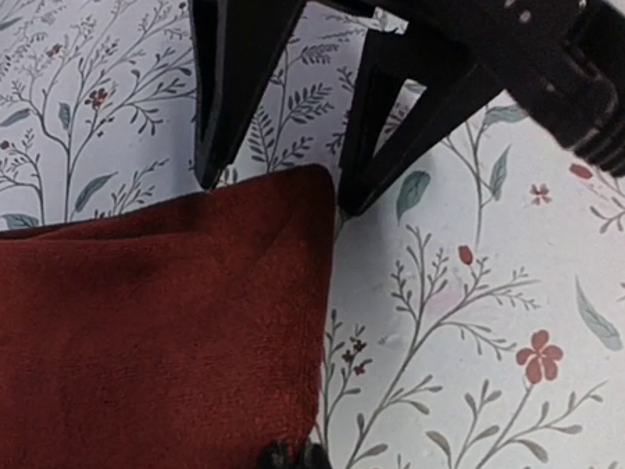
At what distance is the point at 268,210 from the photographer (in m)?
0.180

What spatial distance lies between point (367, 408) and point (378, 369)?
0.014m

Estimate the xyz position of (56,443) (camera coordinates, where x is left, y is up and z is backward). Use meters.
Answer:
(0.090, -0.075, -0.140)

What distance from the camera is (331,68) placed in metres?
0.236

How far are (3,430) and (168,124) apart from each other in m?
0.165

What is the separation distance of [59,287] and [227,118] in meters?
0.099

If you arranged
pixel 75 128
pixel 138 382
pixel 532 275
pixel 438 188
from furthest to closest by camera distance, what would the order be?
pixel 75 128 > pixel 438 188 > pixel 532 275 > pixel 138 382

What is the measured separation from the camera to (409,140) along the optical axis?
6.18 inches

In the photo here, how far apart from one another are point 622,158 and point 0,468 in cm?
21.1

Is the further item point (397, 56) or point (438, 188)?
point (438, 188)

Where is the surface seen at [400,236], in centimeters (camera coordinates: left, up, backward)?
(-3.4, -0.1, -18.2)

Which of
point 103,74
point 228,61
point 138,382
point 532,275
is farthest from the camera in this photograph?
point 103,74

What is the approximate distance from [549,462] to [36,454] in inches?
7.00

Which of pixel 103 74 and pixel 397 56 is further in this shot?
pixel 103 74

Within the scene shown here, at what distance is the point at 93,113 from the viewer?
0.810 ft

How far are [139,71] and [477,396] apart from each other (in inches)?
9.74

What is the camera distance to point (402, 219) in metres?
0.185

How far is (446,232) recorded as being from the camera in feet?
0.590

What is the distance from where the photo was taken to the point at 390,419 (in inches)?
5.83

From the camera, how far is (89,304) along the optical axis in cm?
16.3

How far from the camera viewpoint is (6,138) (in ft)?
0.827

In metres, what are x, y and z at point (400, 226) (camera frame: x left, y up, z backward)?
(-0.035, 0.003, -0.184)

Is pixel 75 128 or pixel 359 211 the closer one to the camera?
pixel 359 211
